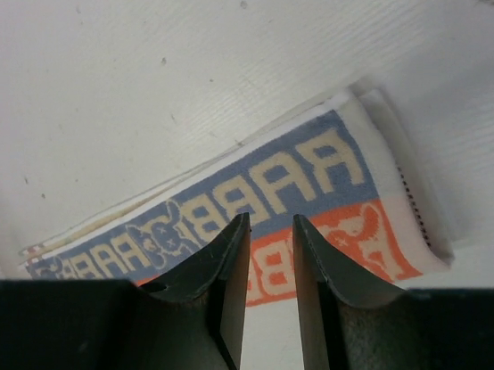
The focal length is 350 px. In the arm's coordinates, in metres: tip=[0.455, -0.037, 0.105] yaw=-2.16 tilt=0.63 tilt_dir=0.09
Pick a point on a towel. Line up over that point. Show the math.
Towel: pixel (325, 166)
Spot straight below the gripper: (328, 157)
Error right in the image ≈ -0.003 m
Error up in the image ≈ -0.007 m
Image right, in the arm's axes = (cos(yaw), sin(yaw)) = (cos(-2.16), sin(-2.16)) = (-0.556, -0.831)
Image up, in the arm's axes = (-sin(yaw), cos(yaw)) = (0.831, -0.556)
Move = error right × image right + error up × image up = -0.003 × (-0.556, -0.831) + (-0.007) × (0.831, -0.556) = (-0.004, 0.006) m
New position = tip + move = (0.455, -0.037) + (-0.004, 0.006) = (0.451, -0.031) m
Distance to move = √((-0.004)² + 0.006²) = 0.007 m
Lined up already (within 0.02 m)? 0.007 < 0.02, so yes
